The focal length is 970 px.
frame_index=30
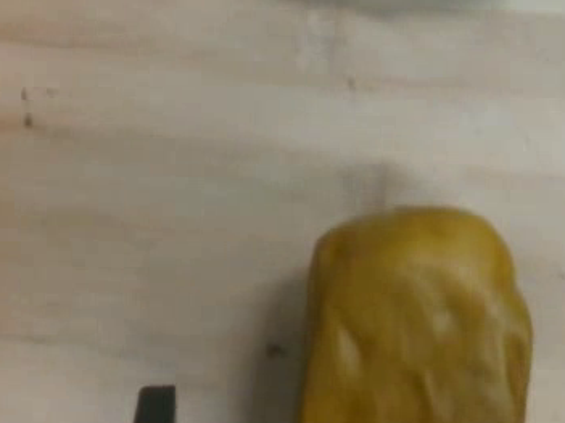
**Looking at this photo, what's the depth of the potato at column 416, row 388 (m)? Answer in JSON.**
{"answer_m": 0.207}

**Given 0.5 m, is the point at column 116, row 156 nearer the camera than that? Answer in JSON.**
{"answer": true}

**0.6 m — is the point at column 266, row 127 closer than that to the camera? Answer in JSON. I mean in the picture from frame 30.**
{"answer": true}

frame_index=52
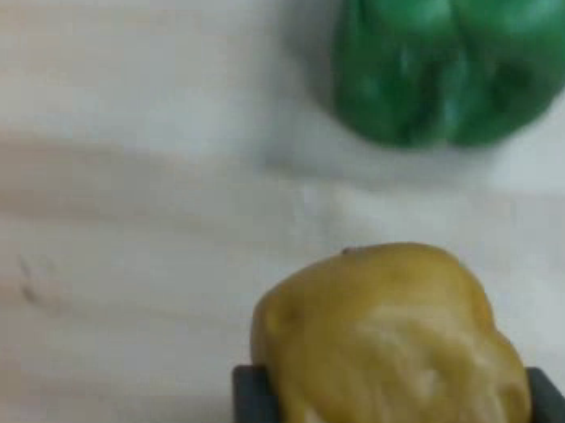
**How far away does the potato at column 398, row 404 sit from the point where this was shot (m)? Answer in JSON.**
{"answer_m": 0.159}

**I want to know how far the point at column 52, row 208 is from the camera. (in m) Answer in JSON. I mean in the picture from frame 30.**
{"answer_m": 0.272}

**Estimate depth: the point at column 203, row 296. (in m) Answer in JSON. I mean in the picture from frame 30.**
{"answer_m": 0.264}

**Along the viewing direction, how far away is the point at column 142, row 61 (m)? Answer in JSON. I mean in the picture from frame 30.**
{"answer_m": 0.284}

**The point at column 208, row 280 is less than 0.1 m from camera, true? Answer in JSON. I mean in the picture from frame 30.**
{"answer": false}

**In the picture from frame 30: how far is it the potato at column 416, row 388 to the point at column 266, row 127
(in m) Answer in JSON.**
{"answer_m": 0.098}

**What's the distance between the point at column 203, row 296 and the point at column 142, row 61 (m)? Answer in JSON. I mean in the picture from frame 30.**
{"answer_m": 0.072}

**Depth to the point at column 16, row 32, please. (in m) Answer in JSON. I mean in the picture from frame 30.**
{"answer_m": 0.287}

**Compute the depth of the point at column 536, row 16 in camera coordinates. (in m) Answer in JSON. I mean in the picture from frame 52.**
{"answer_m": 0.245}

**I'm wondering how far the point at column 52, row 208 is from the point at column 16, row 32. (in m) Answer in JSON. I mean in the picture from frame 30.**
{"answer_m": 0.056}

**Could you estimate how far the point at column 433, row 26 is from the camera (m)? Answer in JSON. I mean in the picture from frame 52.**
{"answer_m": 0.248}

